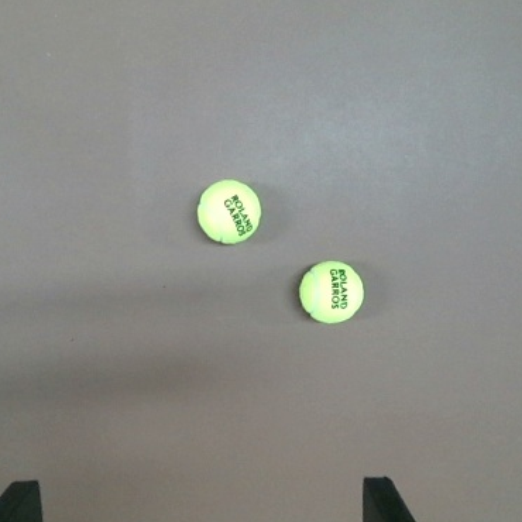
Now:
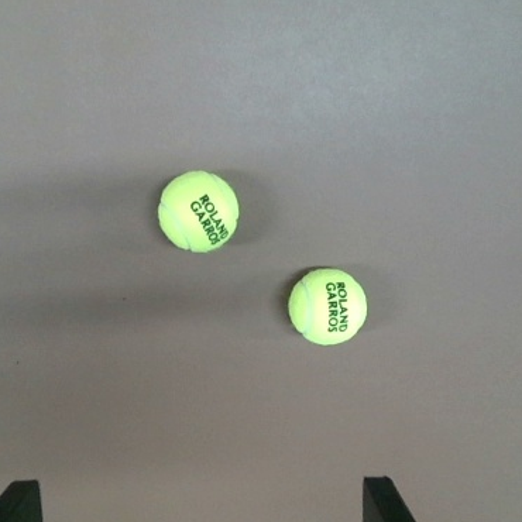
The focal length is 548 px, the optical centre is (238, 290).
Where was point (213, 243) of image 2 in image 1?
[241, 234]
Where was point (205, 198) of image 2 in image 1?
[235, 197]
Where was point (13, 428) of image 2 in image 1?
[63, 397]
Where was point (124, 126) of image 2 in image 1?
[174, 146]
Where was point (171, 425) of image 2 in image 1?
[197, 399]
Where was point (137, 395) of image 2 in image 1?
[170, 371]
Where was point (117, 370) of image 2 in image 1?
[155, 348]
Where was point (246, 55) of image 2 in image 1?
[269, 95]
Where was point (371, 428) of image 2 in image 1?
[370, 407]
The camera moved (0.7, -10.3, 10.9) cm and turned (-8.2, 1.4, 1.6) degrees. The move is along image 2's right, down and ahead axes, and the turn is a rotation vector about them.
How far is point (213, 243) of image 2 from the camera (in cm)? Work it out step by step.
In image 1: (241, 234)
Lens distortion: small
Corrected for the turn = (241, 234) rotated by (8.2, -1.4, -1.6) degrees = (225, 153)
Parallax in y = 153 - 243 = -90 px
Pixels from centre = 153 - 290 = -137 px
Depth = (focal length × move down - pixels from centre × move ahead) / parallax = (548 × (-10.3) - (-137) × 10.9) / (-90) = (-5644.4 - (-1493.3)) / (-90) = -4151.1 / (-90) = 46.1 cm
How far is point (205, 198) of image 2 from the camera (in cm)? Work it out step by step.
In image 1: (235, 197)
Lens distortion: small
Corrected for the turn = (235, 197) rotated by (8.2, -1.4, -1.6) degrees = (217, 114)
Parallax in y = 114 - 198 = -84 px
Pixels from centre = 114 - 290 = -176 px
Depth = (focal length × move down - pixels from centre × move ahead) / parallax = (548 × (-10.3) - (-176) × 10.9) / (-84) = (-5644.4 - (-1918.4)) / (-84) = -3726 / (-84) = 44.4 cm
